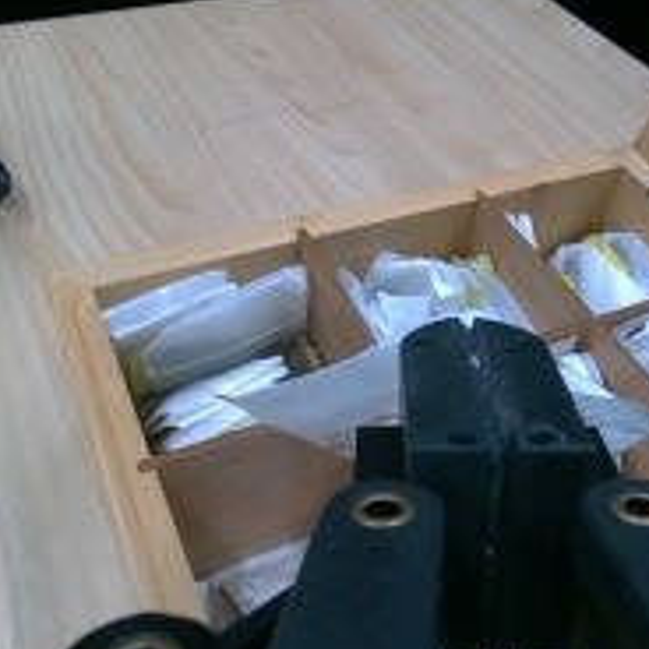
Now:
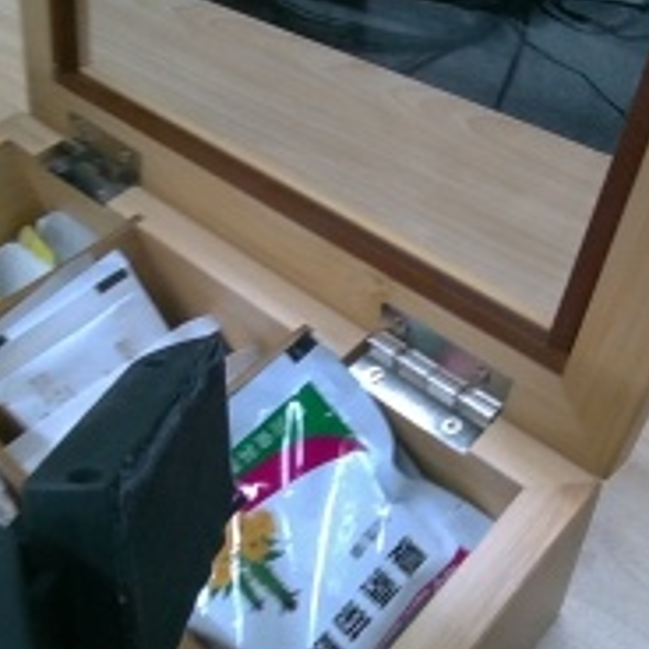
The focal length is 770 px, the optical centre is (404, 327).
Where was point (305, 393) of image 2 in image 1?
out of view
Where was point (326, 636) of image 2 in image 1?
out of view
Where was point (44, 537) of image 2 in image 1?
on the gripper
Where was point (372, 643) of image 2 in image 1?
out of view
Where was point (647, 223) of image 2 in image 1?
out of view
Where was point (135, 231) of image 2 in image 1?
out of view
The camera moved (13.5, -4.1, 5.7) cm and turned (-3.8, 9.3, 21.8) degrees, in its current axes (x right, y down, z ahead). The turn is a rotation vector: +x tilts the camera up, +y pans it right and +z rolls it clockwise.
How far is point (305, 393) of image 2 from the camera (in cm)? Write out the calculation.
Match in image 1: out of view, so can't triangulate
Depth by eye ≈ 18.5 cm
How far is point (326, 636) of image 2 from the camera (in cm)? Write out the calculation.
Match in image 1: out of view, so can't triangulate
Depth by eye ≈ 16.7 cm
